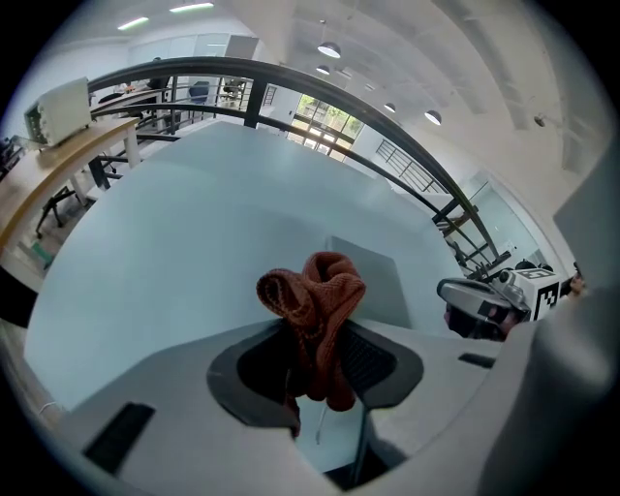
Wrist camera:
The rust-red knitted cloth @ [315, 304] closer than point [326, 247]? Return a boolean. true
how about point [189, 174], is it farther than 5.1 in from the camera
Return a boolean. true
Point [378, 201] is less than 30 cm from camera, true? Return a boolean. false
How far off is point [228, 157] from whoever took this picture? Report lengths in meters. 0.282 m
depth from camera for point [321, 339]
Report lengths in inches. 3.2 in
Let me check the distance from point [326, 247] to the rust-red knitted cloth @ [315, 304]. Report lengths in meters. 0.155 m
